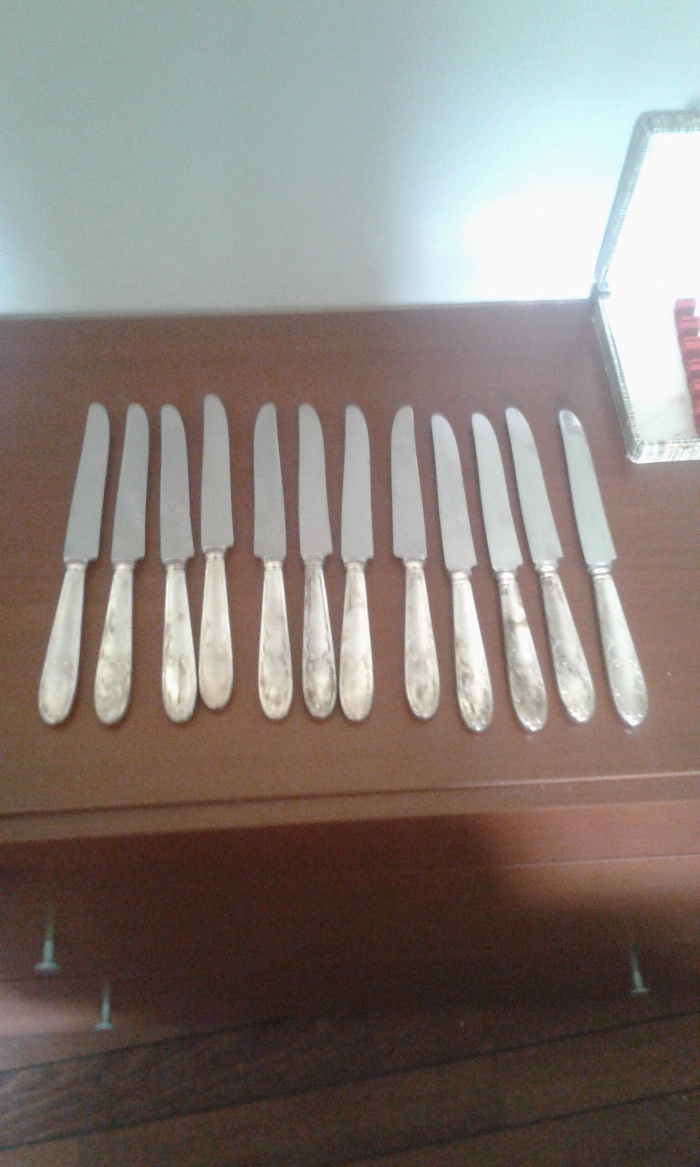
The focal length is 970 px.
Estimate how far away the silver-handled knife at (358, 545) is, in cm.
62.8
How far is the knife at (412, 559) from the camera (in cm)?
63.0
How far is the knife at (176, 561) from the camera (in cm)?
62.3
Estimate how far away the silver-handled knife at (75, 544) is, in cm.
62.1
